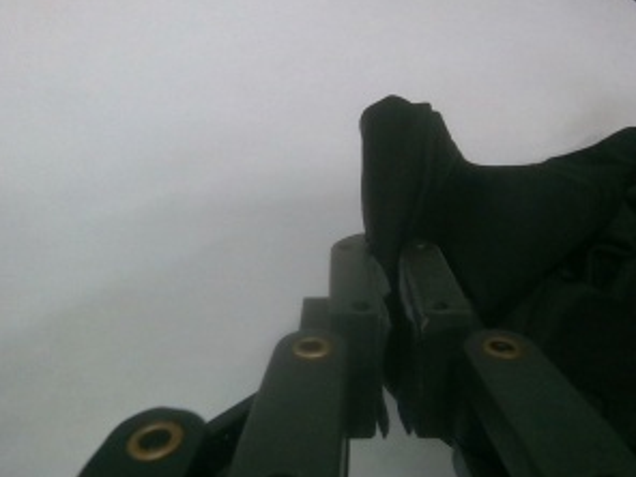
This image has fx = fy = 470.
Of pixel column 110, row 233 and pixel column 265, row 138, the camera is closer to pixel column 110, row 233.
Pixel column 228, row 194 appears at a camera distance of 20.5 centimetres.
The counter seen at column 97, row 149 and pixel column 3, row 170 sit about 3.5 centimetres from each other.
